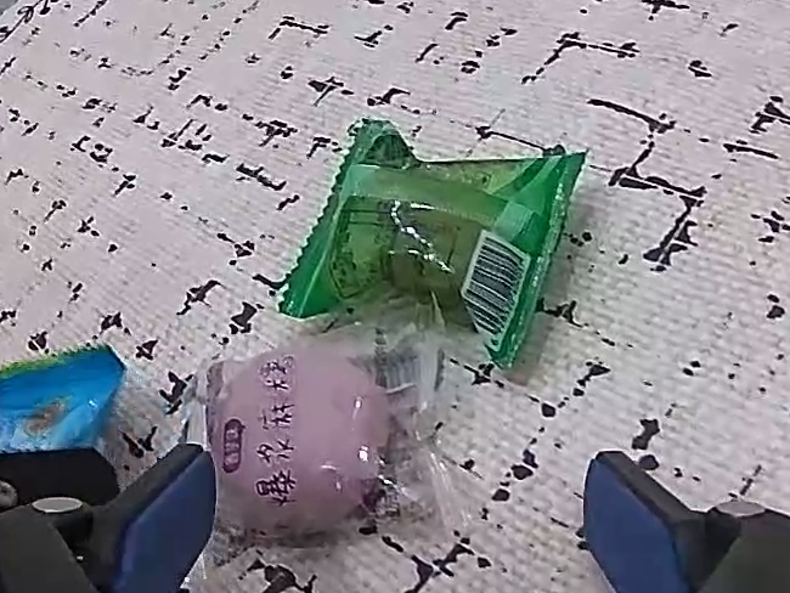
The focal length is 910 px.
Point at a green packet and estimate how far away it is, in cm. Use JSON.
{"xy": [453, 232], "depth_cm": 19.1}
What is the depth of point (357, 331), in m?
0.211
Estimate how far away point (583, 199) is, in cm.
21.1
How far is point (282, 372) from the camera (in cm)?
18.6
